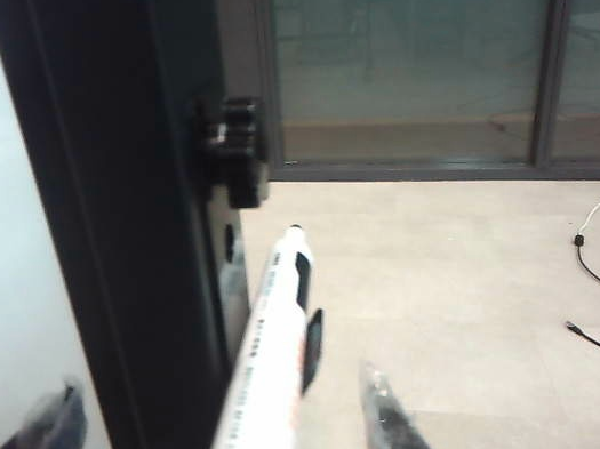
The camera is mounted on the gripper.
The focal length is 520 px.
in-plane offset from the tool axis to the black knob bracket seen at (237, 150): Right: 0 cm / up: 4 cm
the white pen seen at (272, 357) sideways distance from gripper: Right: 1 cm
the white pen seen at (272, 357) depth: 11 cm
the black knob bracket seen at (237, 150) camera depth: 10 cm
